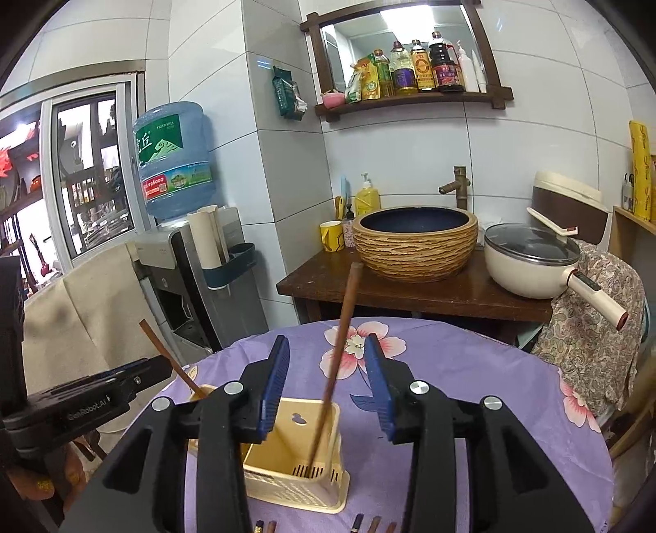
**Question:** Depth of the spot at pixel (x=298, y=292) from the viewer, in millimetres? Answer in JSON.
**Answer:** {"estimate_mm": 748}

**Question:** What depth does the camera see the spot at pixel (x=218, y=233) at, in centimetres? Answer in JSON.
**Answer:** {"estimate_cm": 63.9}

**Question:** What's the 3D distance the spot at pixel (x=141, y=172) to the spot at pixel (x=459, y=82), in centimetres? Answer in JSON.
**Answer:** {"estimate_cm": 106.4}

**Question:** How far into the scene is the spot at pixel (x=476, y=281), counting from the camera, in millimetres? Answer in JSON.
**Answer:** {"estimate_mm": 586}

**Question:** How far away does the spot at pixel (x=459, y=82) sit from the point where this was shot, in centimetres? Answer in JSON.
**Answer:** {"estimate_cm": 53.9}

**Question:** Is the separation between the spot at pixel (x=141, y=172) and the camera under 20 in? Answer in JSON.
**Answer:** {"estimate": false}

